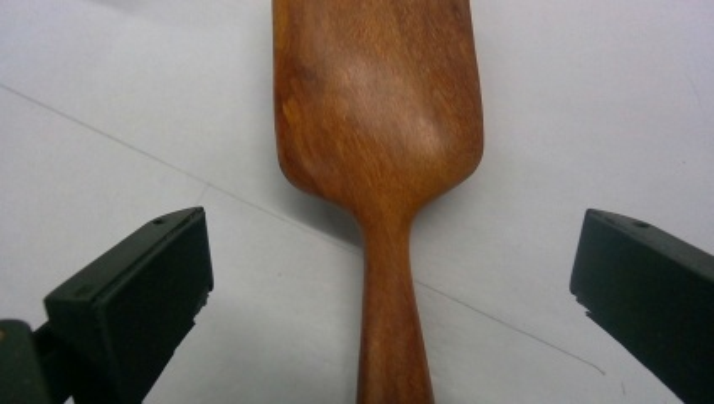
Which of pixel x=73, y=76 or the point seen at x=391, y=320 is the shorter distance from the camera?
=> point seen at x=391, y=320
how far away is the point seen at x=391, y=320 from pixel x=63, y=137
Measure in meters. Roughly is fine. Number only.
=> 0.19
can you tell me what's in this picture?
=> a brown wooden utensil with a wide, flat head lies on a white surface, with a dark gripper finger on either side.
At what distance from the camera does pixel x=63, y=137 appear? Measure in meters. Roughly is fine. Number only.
=> 0.19
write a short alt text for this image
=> a wooden utensil on a white surface between two dark gripper fingers.
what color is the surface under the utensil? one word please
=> white
